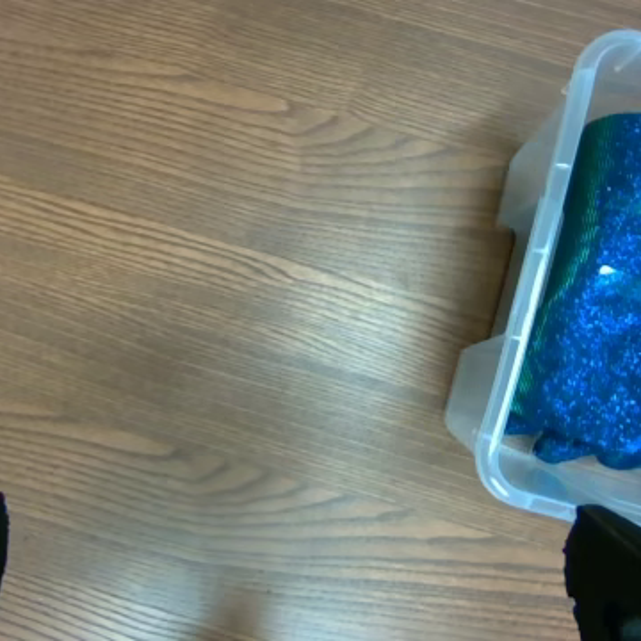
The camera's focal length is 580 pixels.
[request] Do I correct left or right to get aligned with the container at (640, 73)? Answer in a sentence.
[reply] To line up with the container at (640, 73), the gripper must shift right.
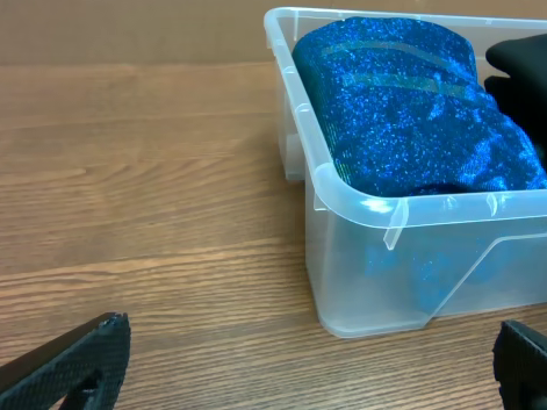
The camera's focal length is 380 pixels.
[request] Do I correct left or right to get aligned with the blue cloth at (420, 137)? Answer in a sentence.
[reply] To line up with the blue cloth at (420, 137), the gripper must shift right.
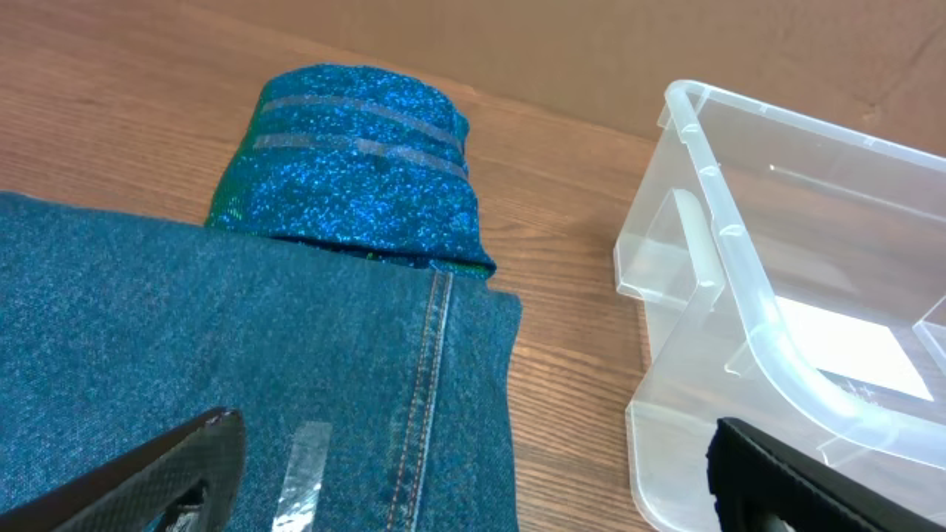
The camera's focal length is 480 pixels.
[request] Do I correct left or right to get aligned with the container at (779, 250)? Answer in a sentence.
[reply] To line up with the container at (779, 250), the gripper must shift right.
